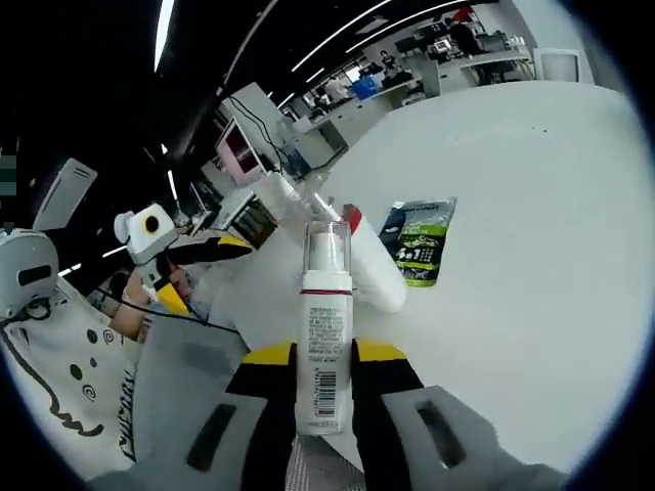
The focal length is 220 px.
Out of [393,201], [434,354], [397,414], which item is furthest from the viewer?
[393,201]

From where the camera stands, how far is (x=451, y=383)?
13.6 cm

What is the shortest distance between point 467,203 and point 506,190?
0.069 metres

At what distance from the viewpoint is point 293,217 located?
0.200 m

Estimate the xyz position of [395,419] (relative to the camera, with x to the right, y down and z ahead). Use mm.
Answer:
(22, 53, 47)

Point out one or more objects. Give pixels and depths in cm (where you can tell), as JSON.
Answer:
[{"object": "white tube", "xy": [370, 268], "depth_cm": 18.8}, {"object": "red-banded bottle", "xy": [351, 219]}, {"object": "blue-green sachet", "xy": [421, 240], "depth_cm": 27.3}]

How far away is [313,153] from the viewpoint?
3.550m

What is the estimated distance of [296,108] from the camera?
4.694m

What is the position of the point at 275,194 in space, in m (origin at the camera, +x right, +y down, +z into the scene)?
(-0.044, -0.047, 0.191)

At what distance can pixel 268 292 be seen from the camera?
1.421ft

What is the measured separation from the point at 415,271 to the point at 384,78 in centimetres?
309.5

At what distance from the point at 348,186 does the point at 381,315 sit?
40.2 cm

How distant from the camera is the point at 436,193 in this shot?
0.322 meters

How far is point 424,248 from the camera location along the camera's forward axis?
0.262m

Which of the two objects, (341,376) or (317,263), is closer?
(341,376)

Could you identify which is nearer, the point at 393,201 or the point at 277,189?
the point at 277,189

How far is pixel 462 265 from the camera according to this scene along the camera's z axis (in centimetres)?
21.1

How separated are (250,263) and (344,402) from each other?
0.566m
